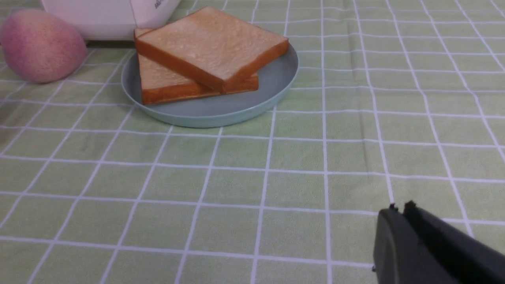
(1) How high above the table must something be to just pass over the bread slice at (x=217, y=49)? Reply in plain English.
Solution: Its top is 49 mm up.
